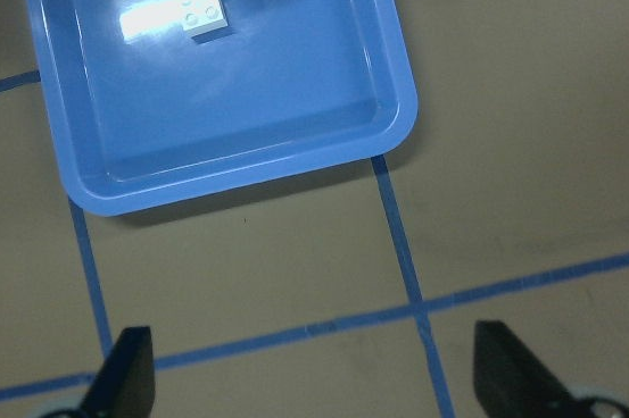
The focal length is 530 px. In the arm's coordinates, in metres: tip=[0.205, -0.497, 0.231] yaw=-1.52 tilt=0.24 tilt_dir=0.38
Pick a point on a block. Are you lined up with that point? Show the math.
Block: pixel (198, 0)
Spot straight below the gripper: (314, 259)
Error right in the image ≈ -0.081 m
Error up in the image ≈ 0.194 m
Image right, in the arm's axes = (cos(yaw), sin(yaw)) = (cos(-1.52), sin(-1.52)) = (0.051, -0.999)
Image up, in the arm's axes = (-sin(yaw), cos(yaw)) = (0.999, 0.051)
Move = error right × image right + error up × image up = -0.081 × (0.051, -0.999) + 0.194 × (0.999, 0.051) = (0.190, 0.091) m
New position = tip + move = (0.205, -0.497) + (0.190, 0.091) = (0.395, -0.406) m
Length of the move = √(0.190² + 0.091²) = 0.211 m
Lined up (within 0.02 m)? 0.211 ≥ 0.02, so no
